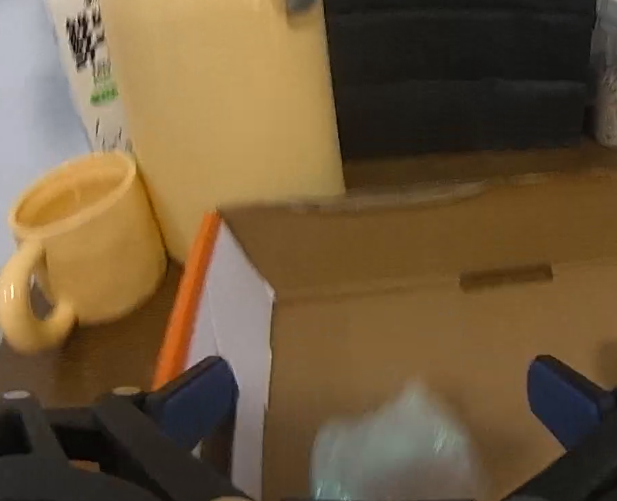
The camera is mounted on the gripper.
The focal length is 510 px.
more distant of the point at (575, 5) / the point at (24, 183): The point at (24, 183).
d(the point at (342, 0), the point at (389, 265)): 226 mm.
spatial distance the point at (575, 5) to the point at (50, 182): 428 mm.
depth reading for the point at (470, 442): 214 mm.
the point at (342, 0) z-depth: 373 mm.
